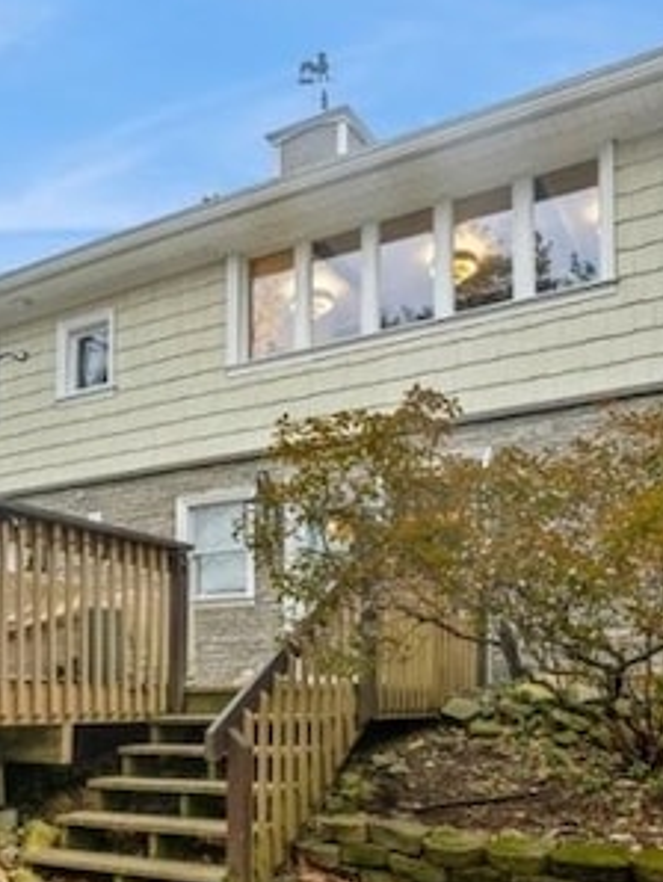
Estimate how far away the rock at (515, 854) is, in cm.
489.5
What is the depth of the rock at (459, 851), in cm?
509.2
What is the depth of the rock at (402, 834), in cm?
532.4
